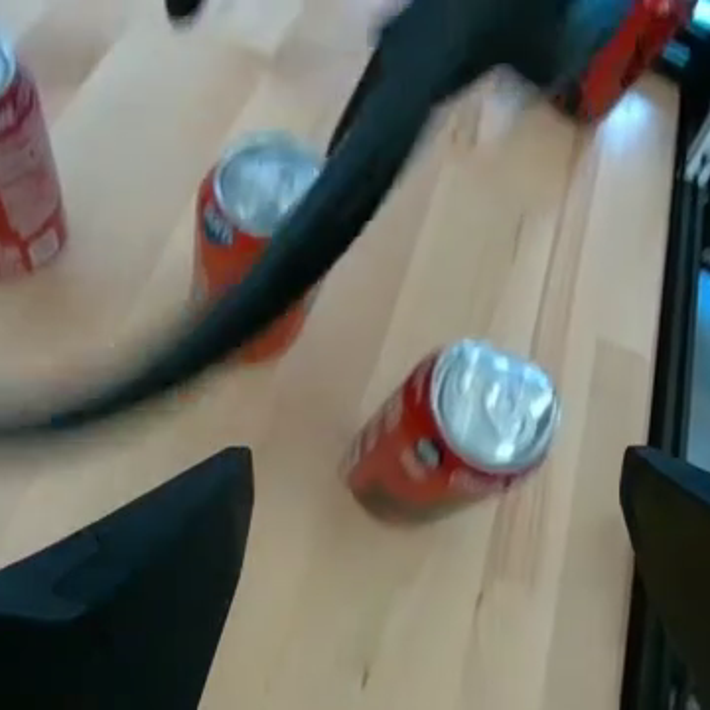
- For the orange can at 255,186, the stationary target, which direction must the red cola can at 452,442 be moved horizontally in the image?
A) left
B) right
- A)
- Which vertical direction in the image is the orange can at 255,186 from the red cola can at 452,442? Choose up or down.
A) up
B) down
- A)
